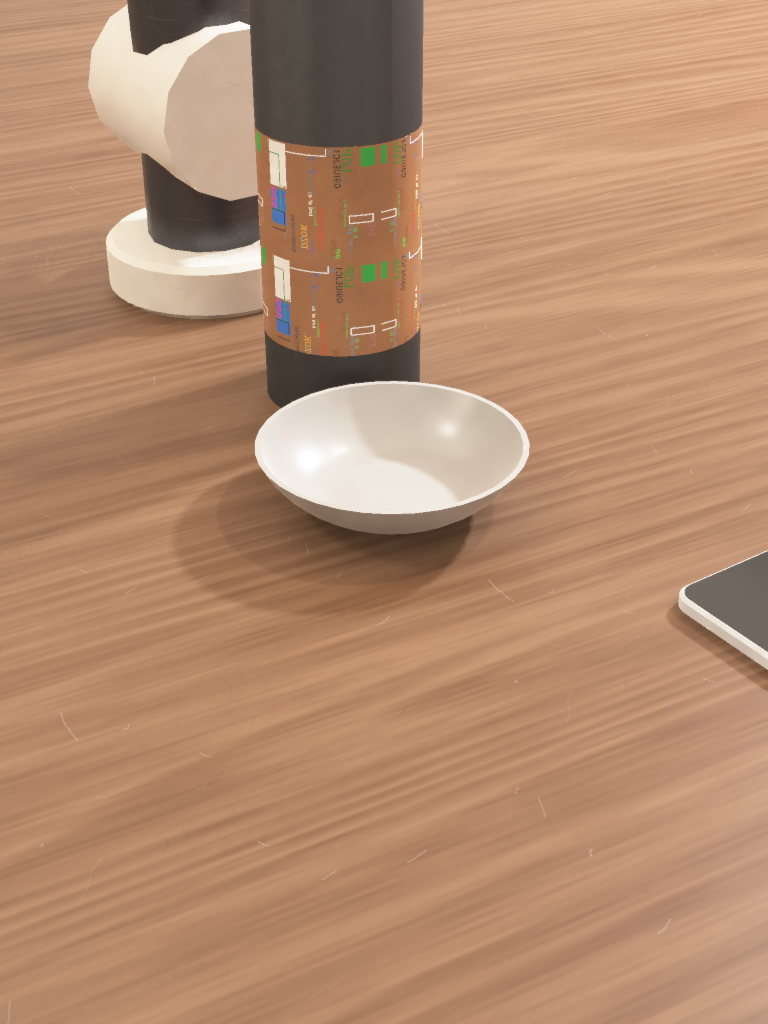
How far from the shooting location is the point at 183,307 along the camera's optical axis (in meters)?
0.95

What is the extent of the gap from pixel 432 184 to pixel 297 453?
458 mm

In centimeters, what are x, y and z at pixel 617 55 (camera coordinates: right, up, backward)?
(22.9, 44.7, -149.0)

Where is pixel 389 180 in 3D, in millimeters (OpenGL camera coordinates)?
(3, 169, -778)

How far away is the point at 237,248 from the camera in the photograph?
0.97 meters

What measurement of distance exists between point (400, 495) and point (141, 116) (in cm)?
30.9

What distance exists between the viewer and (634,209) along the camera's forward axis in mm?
1124

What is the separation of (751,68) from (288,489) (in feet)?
3.05

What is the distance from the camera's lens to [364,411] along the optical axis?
807 mm

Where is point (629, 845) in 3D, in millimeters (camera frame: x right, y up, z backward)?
(90, -122, -558)

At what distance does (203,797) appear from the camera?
0.58 metres

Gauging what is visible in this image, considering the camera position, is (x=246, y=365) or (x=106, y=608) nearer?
(x=106, y=608)

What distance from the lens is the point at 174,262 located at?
3.107ft

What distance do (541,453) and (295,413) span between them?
5.23 inches

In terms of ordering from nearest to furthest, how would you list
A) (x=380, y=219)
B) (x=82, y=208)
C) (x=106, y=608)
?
(x=106, y=608) → (x=380, y=219) → (x=82, y=208)

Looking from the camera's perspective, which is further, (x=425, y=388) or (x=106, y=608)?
(x=425, y=388)

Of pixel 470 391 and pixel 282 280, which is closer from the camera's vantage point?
pixel 282 280

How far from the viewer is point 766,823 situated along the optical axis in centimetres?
56.7

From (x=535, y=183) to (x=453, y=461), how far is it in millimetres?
454

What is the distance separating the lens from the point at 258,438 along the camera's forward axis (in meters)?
0.76

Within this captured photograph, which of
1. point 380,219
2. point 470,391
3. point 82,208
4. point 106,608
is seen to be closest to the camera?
point 106,608

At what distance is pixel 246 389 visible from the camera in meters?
0.88

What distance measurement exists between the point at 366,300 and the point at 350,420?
6.4 cm
